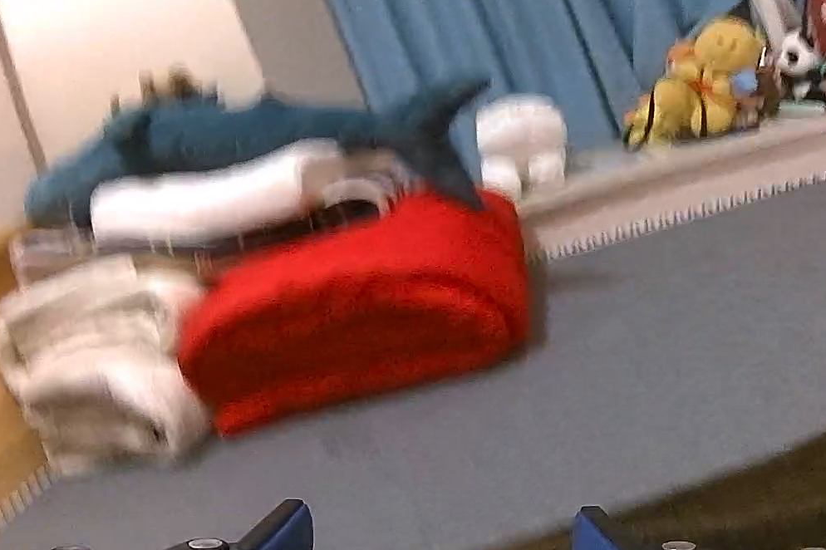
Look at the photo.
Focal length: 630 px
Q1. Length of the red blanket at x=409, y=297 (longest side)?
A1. roughly 59.8 cm

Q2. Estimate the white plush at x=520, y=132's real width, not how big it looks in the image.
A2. roughly 20.7 cm

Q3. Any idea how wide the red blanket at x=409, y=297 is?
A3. roughly 26.0 cm

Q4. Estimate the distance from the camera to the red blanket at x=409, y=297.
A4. roughly 87.7 cm

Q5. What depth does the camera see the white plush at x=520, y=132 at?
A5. roughly 134.9 cm

